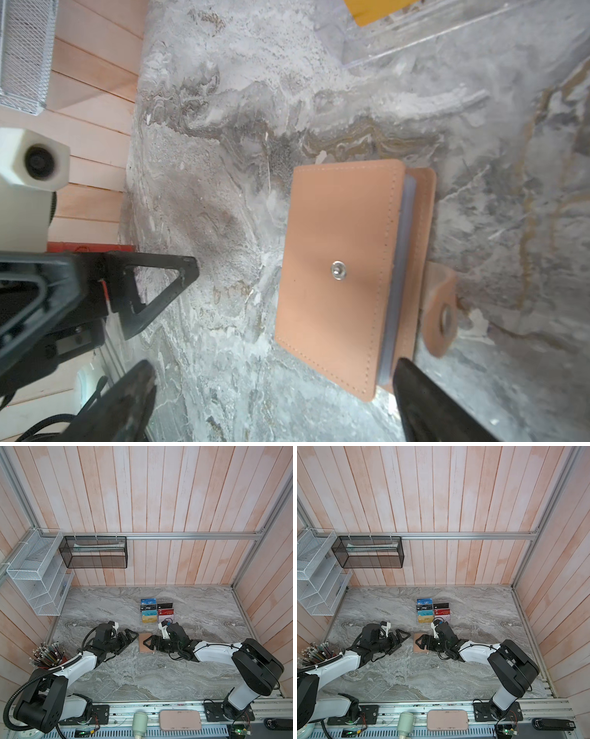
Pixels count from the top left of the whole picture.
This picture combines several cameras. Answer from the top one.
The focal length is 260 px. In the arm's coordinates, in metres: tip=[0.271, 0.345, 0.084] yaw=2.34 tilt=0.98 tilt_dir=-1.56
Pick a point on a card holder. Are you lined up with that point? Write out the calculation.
Card holder: at (340, 275)
Going straight down, the gripper lands at: (344, 345)
Gap right in the picture ≈ 0.000 m
Gap up in the picture ≈ 0.032 m
Picture right, in the arm's axes = (cos(yaw), sin(yaw)) = (cos(2.34), sin(2.34)) = (-0.696, 0.718)
Picture up, in the arm's axes = (-sin(yaw), cos(yaw)) = (-0.718, -0.696)
Move = gap right × picture right + gap up × picture up = 0.000 × (-0.696, 0.718) + 0.032 × (-0.718, -0.696) = (-0.023, -0.022) m
Target = tip + move = (0.271, 0.345) + (-0.023, -0.022) = (0.248, 0.323) m
Length of the move = √((-0.023)² + (-0.022)²) = 0.032 m
Lined up (within 0.02 m)? 0.032 ≥ 0.02, so no
